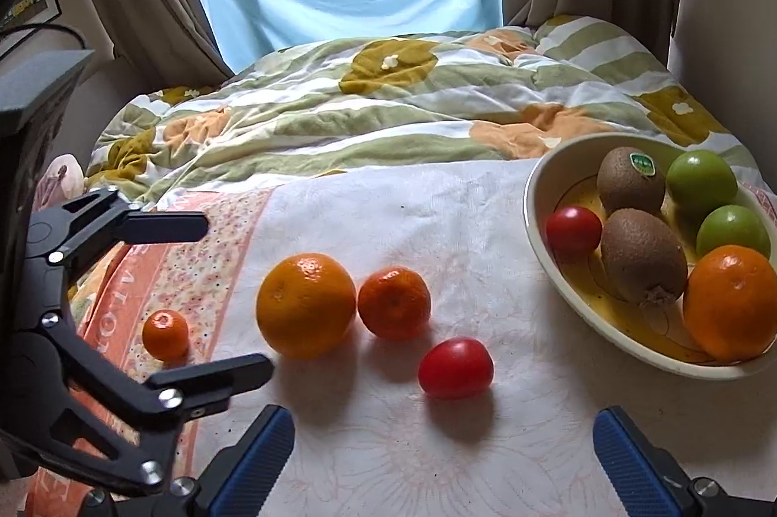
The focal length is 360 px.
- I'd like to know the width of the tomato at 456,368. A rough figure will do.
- Around 4 centimeters, I'd say.
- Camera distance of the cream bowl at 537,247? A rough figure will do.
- 18 centimeters from the camera.
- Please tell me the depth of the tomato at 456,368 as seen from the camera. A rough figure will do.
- Depth: 16 centimeters.
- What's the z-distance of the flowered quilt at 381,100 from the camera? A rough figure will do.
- That's 66 centimeters.
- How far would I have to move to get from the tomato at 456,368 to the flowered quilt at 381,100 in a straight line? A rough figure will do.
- approx 70 centimeters
